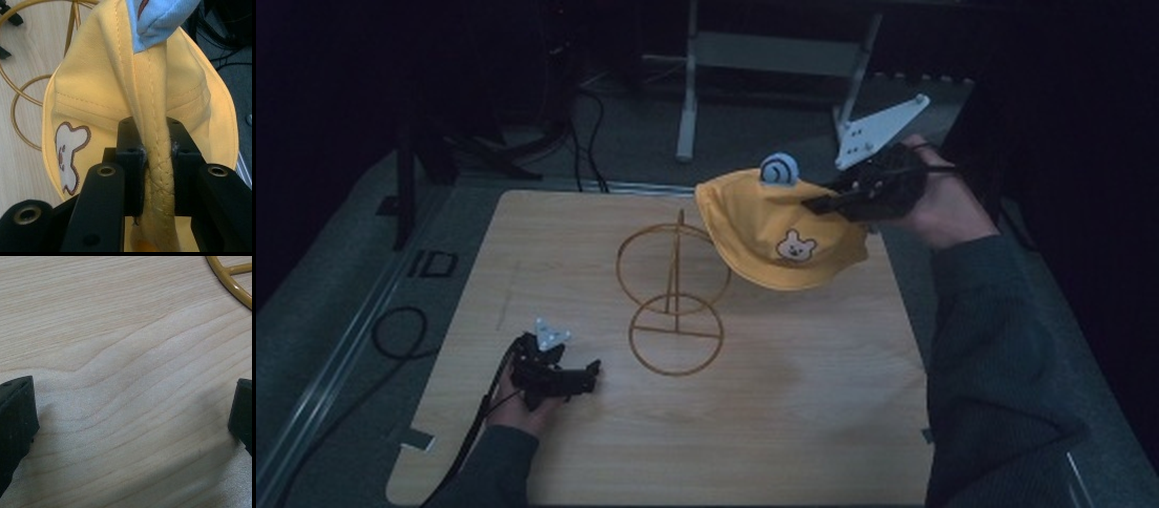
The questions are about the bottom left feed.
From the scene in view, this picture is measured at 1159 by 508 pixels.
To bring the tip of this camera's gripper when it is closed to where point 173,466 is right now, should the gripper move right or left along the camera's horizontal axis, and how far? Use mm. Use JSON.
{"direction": "right", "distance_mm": 18}

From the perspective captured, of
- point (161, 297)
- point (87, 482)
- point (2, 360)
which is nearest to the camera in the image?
point (87, 482)

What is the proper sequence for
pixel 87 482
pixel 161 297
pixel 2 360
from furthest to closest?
pixel 161 297 > pixel 2 360 > pixel 87 482

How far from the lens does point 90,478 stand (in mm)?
94

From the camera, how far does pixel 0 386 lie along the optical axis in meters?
0.080

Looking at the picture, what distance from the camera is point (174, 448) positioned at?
0.333 ft

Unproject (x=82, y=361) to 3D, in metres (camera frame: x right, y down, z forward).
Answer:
(-0.023, -0.011, 0.118)

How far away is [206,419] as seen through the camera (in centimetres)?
10.8

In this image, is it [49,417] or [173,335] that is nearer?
[49,417]

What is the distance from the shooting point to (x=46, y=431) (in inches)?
3.99

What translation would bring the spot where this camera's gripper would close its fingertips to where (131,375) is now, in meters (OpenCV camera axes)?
(0.000, -0.011, 0.002)

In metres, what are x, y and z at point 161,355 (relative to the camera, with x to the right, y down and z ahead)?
(0.018, -0.014, 0.122)

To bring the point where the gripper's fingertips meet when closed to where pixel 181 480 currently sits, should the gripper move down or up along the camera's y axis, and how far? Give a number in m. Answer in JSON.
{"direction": "down", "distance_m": 0.033}

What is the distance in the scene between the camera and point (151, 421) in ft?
0.349

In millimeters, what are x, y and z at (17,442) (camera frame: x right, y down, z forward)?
(-37, 20, 75)

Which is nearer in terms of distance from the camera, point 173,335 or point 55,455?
point 55,455

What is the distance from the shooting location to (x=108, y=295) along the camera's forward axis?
0.139m

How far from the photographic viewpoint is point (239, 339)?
0.128 meters

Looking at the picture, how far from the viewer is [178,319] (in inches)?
5.22

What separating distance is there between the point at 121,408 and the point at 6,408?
0.172ft

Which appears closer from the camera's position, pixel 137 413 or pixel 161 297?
pixel 137 413

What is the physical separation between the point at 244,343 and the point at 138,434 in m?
0.077

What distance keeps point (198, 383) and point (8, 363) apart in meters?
0.097

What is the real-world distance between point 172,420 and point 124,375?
0.105 ft

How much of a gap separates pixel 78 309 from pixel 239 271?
10.6 centimetres

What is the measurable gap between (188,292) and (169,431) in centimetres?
8.9

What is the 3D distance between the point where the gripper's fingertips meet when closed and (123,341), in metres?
0.032
